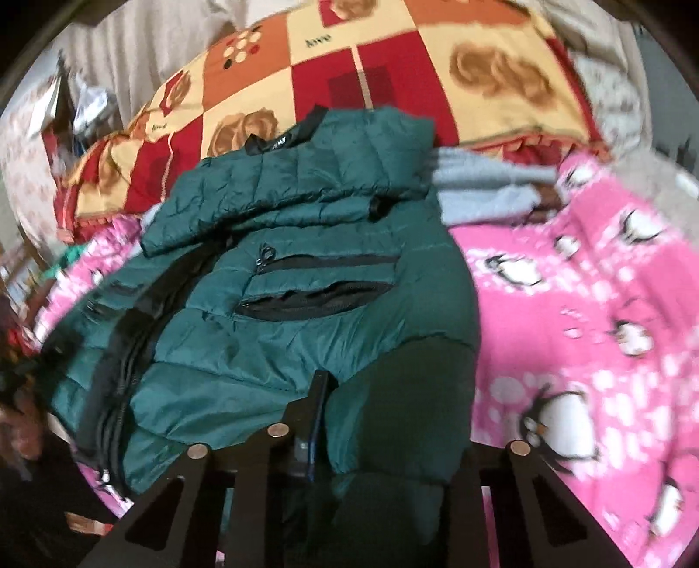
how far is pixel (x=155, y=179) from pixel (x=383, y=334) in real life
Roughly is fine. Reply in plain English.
Measured point to point, pixel (x=383, y=334) and pixel (x=155, y=179) are 75 centimetres apart.

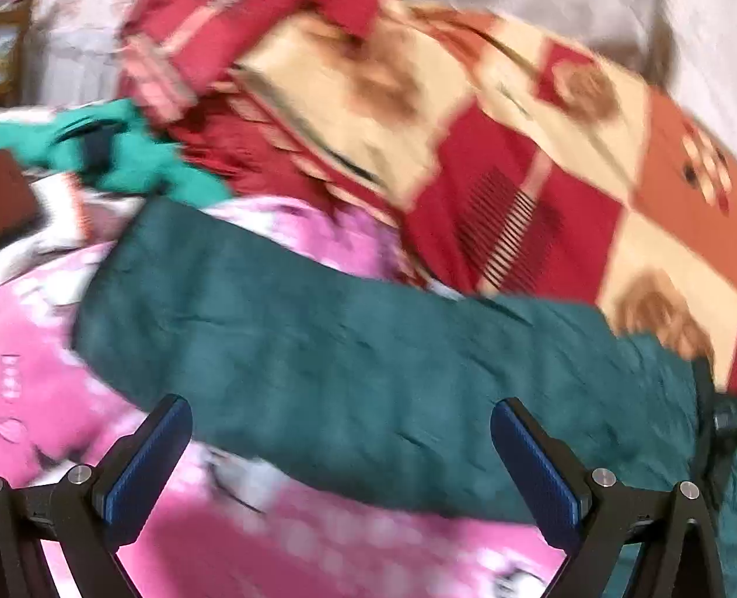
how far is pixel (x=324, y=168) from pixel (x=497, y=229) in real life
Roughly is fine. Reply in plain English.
Measured point to point, pixel (x=497, y=229) and pixel (x=324, y=168) are 20 centimetres apart.

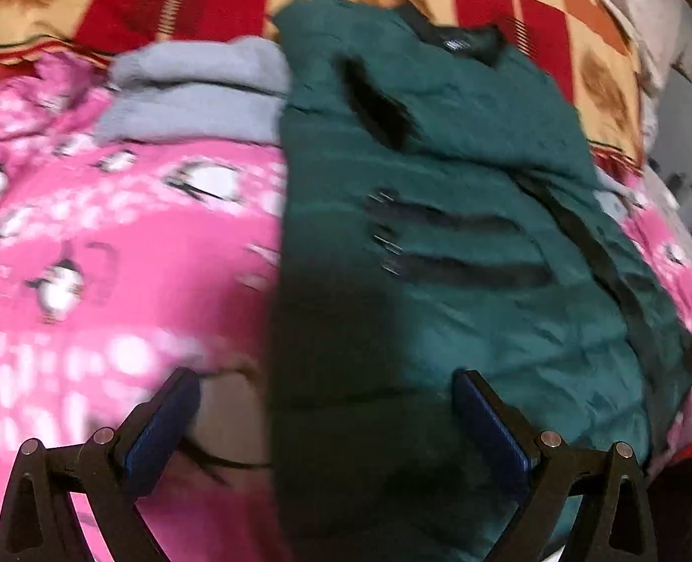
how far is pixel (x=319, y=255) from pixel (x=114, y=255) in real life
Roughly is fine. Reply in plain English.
Measured point to point, pixel (x=114, y=255) and pixel (x=319, y=255) are 11 centimetres apart.

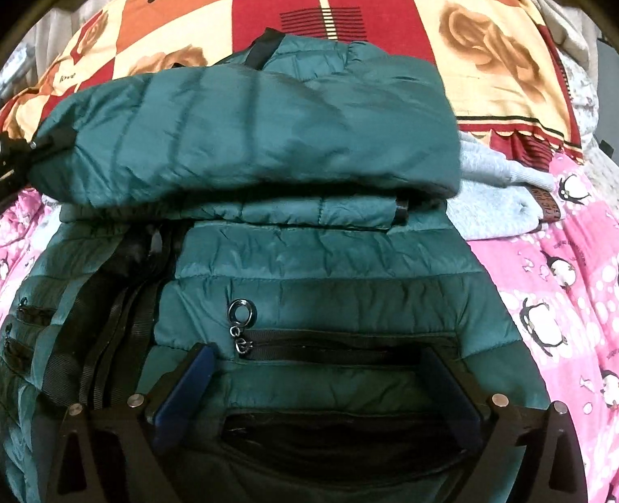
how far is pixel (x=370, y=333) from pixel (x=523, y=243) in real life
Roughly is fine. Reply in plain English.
Measured point to point, pixel (x=523, y=243) and pixel (x=370, y=333) are 23 centimetres apart.

